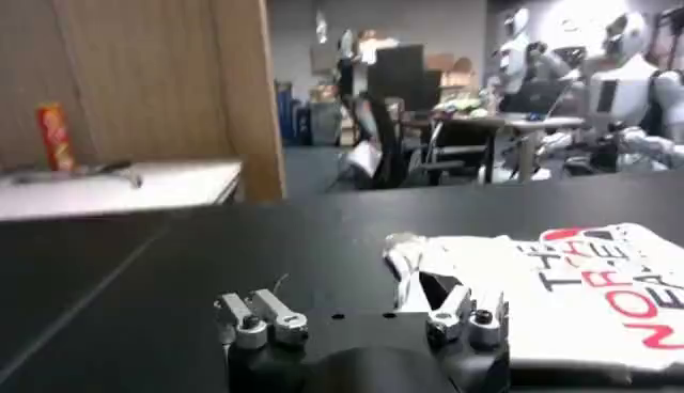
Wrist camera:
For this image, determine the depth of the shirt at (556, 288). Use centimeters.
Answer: 31.1 centimeters
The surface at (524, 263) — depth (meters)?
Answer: 0.359 meters
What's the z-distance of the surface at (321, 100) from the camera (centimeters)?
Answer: 629.1 centimeters
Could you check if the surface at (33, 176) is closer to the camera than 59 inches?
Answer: yes
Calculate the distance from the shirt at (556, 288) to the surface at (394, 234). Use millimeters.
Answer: 216 millimeters
